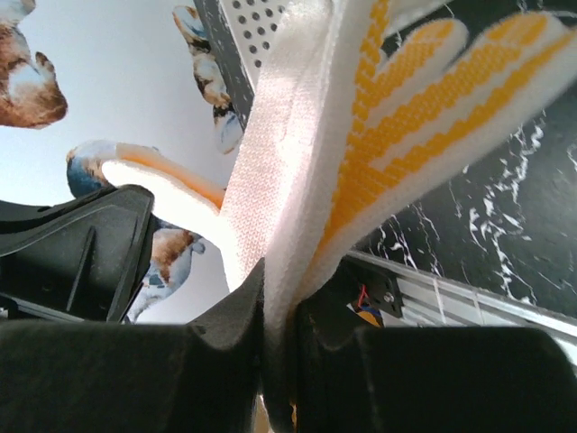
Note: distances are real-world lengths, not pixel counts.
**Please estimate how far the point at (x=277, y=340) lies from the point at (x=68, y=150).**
approx 26.7 inches

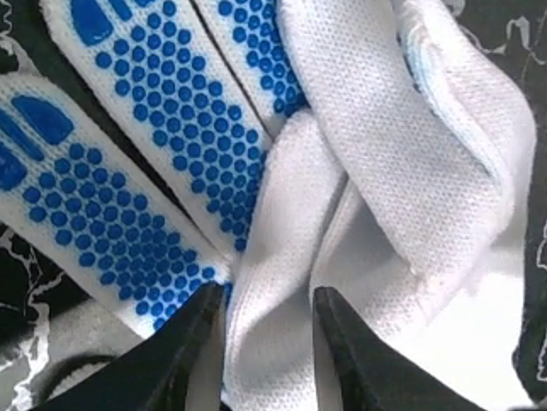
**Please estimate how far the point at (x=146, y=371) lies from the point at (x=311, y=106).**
approx 3.4 inches

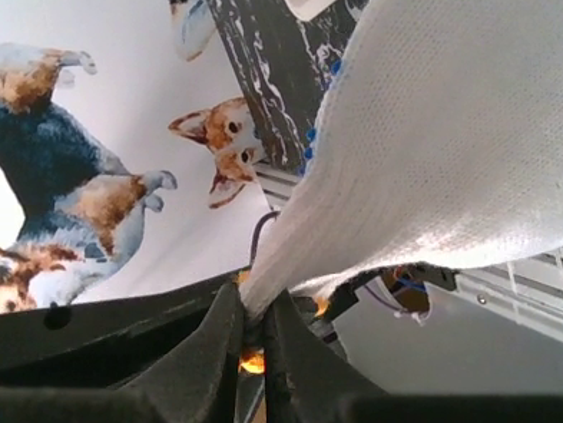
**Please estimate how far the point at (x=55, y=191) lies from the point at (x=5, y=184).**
approx 2.4 inches

